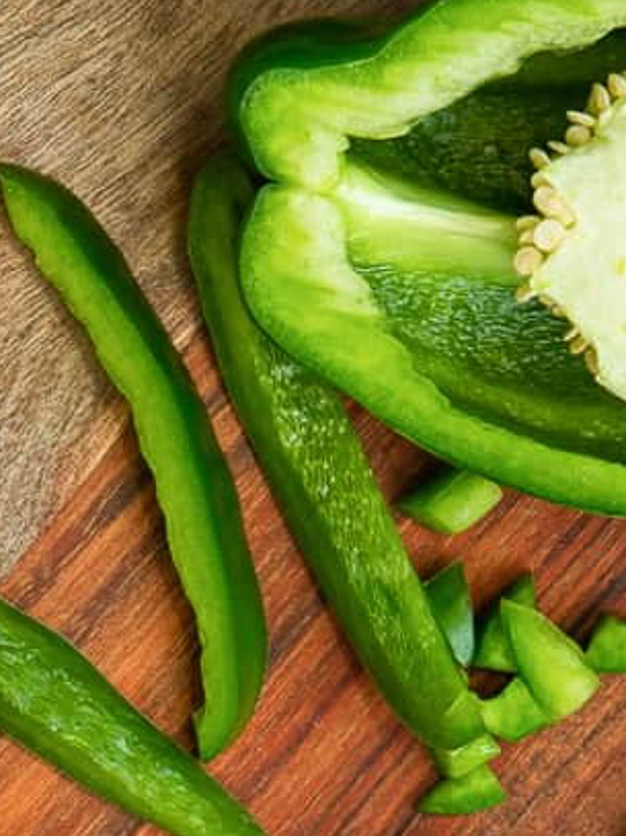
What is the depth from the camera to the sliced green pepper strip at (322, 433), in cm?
85.2
